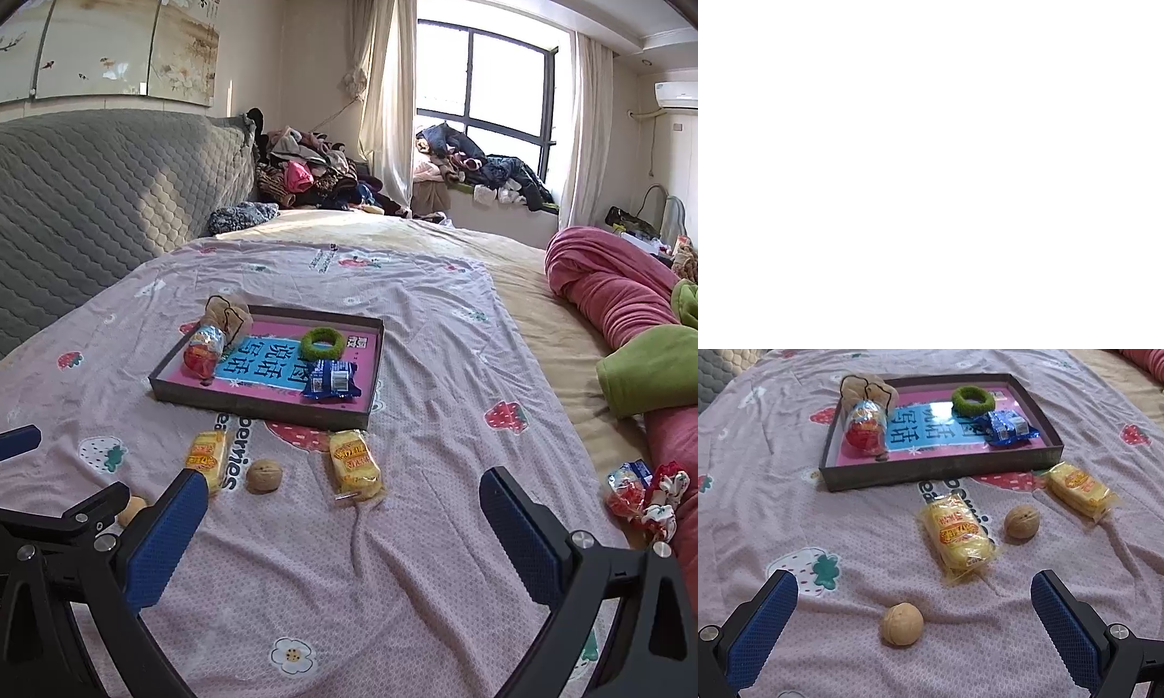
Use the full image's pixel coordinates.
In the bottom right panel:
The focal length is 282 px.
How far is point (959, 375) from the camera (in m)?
0.473
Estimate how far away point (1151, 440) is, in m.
0.349
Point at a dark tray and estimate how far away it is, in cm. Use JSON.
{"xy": [944, 471], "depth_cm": 32.8}
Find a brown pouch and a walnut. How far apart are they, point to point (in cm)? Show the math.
Brown pouch: pixel (867, 387), depth ≈ 42.2 cm
Walnut: pixel (1021, 524), depth ≈ 24.3 cm
Difference across the image ≈ 26.3 cm
Depth difference = 42.2 - 24.3 = 17.9 cm
Straight-line distance = √(difference across the image² + depth difference²) = √(26.3² + 17.9²) = 31.8 cm
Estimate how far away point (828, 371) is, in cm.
58.7
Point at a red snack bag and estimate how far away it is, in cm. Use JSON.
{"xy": [867, 428], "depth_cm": 34.7}
